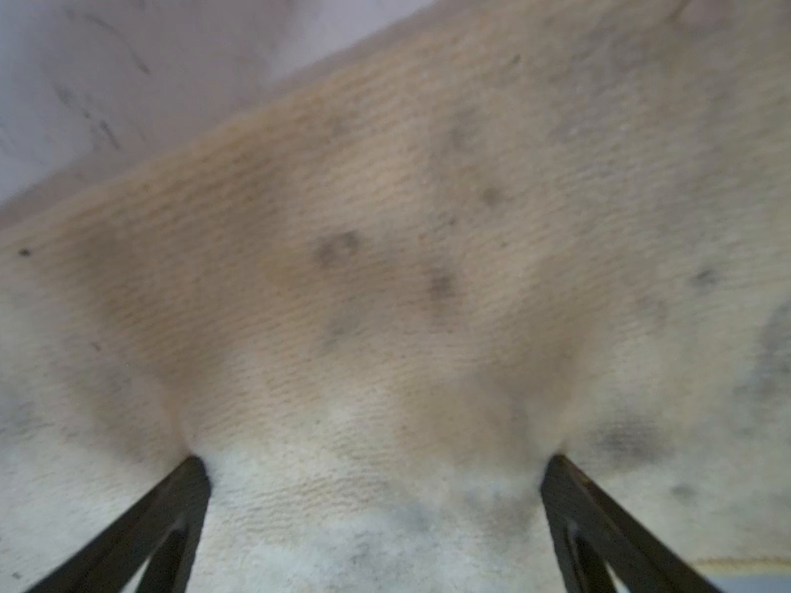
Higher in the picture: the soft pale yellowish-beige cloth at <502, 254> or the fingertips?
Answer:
the soft pale yellowish-beige cloth at <502, 254>
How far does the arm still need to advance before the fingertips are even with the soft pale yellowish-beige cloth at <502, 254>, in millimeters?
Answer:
9mm
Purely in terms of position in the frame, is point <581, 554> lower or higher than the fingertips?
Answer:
lower
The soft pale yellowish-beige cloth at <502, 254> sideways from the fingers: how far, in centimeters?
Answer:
3cm right
